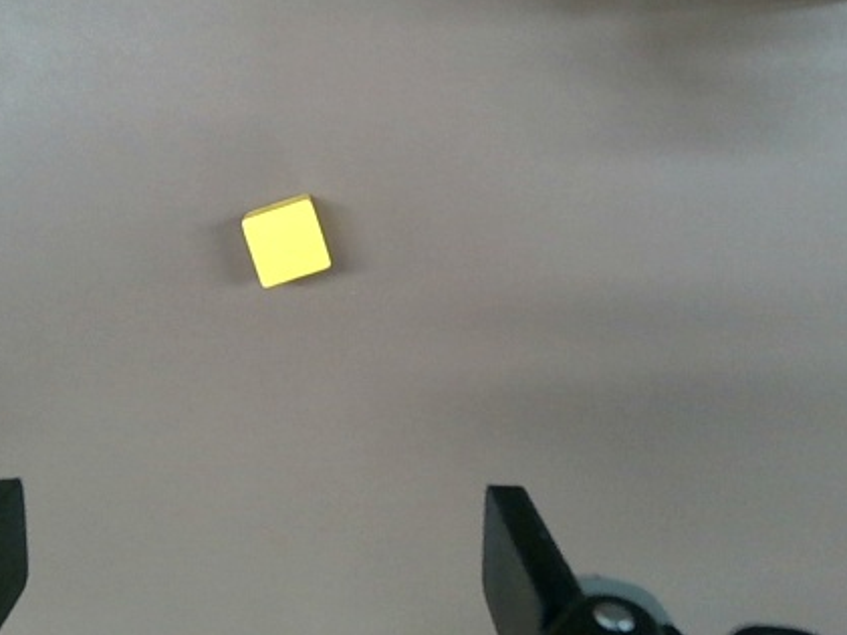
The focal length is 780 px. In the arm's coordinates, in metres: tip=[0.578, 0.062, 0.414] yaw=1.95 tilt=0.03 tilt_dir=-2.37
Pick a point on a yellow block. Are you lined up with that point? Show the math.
Yellow block: pixel (283, 232)
Spot straight below the gripper: (300, 263)
Offset right in the picture ≈ -0.011 m
Offset up in the picture ≈ 0.021 m
Picture right, in the arm's axes = (cos(yaw), sin(yaw)) = (cos(1.95), sin(1.95)) = (-0.370, 0.929)
Picture up, in the arm's axes = (-sin(yaw), cos(yaw)) = (-0.929, -0.370)
Move = offset right × picture right + offset up × picture up = -0.011 × (-0.370, 0.929) + 0.021 × (-0.929, -0.370) = (-0.015, -0.018) m
Goal = tip + move = (0.578, 0.062) + (-0.015, -0.018) = (0.563, 0.044) m
Length of the move = √((-0.015)² + (-0.018)²) = 0.023 m
Lined up (within 0.02 m)? 0.023 ≥ 0.02, so no
